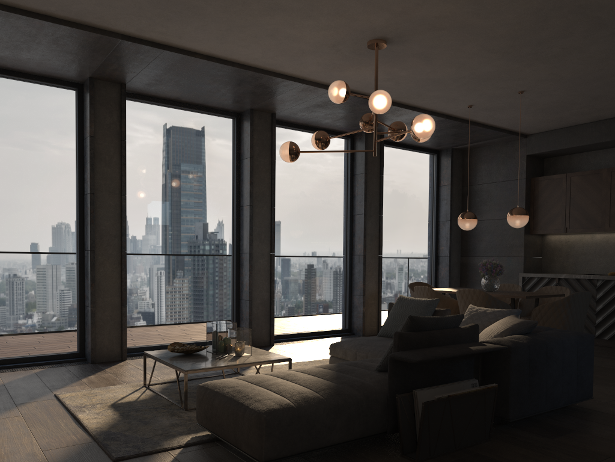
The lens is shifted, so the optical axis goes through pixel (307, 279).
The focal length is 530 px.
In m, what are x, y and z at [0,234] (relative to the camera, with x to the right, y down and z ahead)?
(-3.11, -0.45, 5.37)

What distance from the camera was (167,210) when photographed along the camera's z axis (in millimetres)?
6371

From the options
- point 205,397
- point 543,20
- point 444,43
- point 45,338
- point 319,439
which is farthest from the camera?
point 45,338

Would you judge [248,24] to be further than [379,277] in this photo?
No

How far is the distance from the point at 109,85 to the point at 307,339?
13.3 ft

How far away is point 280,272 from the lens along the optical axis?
7330 mm

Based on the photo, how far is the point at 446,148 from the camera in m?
8.86

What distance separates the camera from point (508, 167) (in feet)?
27.4

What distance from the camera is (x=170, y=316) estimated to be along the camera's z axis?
21.1ft

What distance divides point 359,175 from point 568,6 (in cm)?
406

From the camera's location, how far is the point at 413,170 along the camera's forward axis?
8764 millimetres

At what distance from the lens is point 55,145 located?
564 cm

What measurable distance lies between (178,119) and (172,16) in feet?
7.33

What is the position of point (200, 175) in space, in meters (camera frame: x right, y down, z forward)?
(-1.33, -1.30, 6.60)

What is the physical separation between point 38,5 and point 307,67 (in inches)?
95.4

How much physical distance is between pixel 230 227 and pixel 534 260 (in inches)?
190

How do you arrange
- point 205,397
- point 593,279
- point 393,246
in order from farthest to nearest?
point 393,246
point 593,279
point 205,397

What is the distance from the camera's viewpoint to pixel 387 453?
311 cm

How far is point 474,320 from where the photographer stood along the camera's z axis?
455 cm

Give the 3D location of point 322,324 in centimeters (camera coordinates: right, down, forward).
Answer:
(22, 66, 779)

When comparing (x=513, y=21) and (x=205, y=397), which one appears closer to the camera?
(x=205, y=397)

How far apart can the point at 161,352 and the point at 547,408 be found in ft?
10.1

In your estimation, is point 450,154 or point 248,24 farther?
point 450,154
